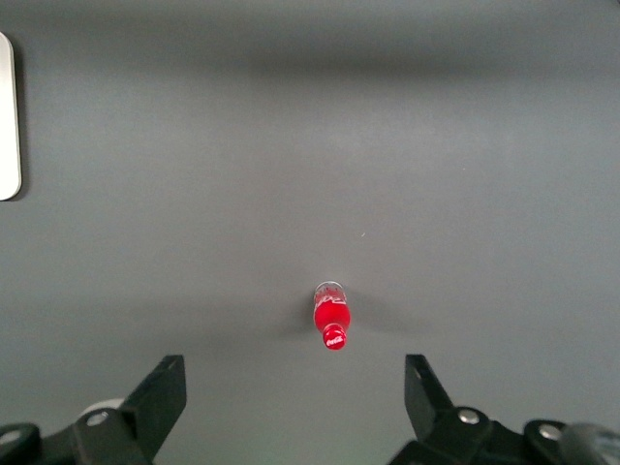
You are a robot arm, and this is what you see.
How far back from the lens is pixel (x=197, y=251)?
=> The camera is 0.629 metres from pixel (x=197, y=251).
What's the depth to pixel (x=239, y=217)?
=> Maybe 0.623 metres.
So how far is pixel (x=197, y=251) from pixel (x=347, y=119)?
=> Straight line: 0.322 metres.
Kindly provide the distance between pixel (x=115, y=313) and pixel (x=458, y=196).
=> The distance is about 0.597 metres.
the camera and pixel (x=115, y=313) more than 0.4 metres apart?
=> yes
Give the depth of pixel (x=255, y=323) relative to the camera.
=> Somewhere near 0.646 metres.
